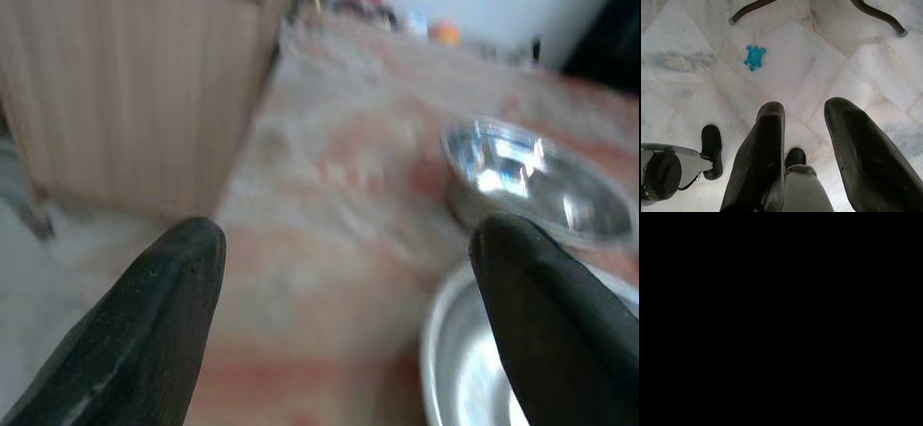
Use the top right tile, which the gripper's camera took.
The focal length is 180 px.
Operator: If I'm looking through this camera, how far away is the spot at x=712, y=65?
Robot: around 67.1cm
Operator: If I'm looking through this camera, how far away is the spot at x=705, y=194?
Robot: around 64.8cm
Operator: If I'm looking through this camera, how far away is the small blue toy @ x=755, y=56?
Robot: around 64.1cm
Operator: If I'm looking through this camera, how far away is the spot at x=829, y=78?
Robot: around 63.9cm
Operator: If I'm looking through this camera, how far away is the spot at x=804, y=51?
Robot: around 65.0cm
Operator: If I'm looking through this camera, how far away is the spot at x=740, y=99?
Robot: around 65.6cm
